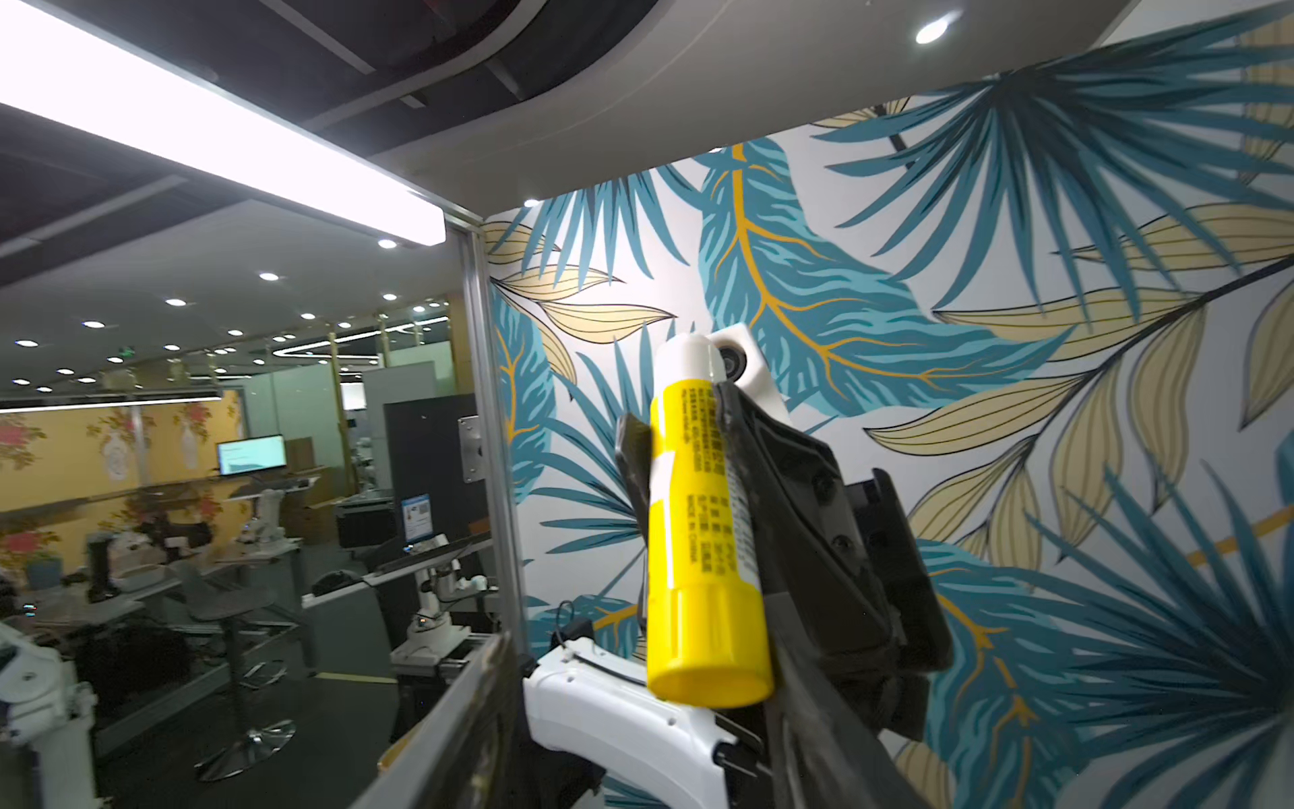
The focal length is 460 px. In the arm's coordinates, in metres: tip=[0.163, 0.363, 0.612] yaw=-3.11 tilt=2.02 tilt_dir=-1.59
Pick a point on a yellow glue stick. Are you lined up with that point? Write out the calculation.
Yellow glue stick: pixel (707, 630)
Spot straight below the gripper: (639, 656)
Gap right in the image ≈ 0.014 m
Gap up in the image ≈ -0.012 m, ignoring height (the point only appears above the landing spot because of the viewpoint)
Image right, in the arm's axes = (cos(yaw), sin(yaw)) = (cos(-3.11), sin(-3.11)) = (-1.000, -0.032)
Image up, in the arm's axes = (-sin(yaw), cos(yaw)) = (0.032, -1.000)
Move = gap right × image right + gap up × image up = 0.014 × (-1.000, -0.032) + (-0.012) × (0.032, -1.000) = (-0.014, 0.012) m
New position = tip + move = (0.163, 0.363) + (-0.014, 0.012) = (0.149, 0.375) m
Distance to move = √((-0.014)² + 0.012²) = 0.018 m
Lined up (within 0.02 m)? 0.018 < 0.02, so yes
